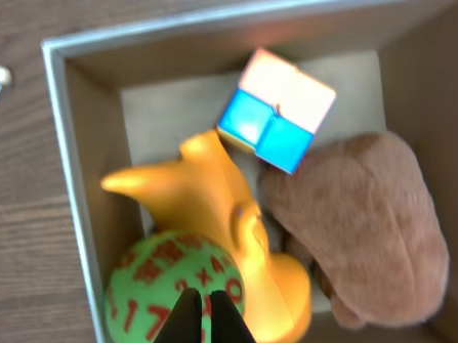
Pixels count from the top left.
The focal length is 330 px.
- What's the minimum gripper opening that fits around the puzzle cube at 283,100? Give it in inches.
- approximately 1.9 in
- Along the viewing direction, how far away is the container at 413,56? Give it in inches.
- approximately 7.4 in
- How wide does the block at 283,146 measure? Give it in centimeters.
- approximately 2.5 cm
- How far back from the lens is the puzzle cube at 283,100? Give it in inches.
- approximately 7.2 in
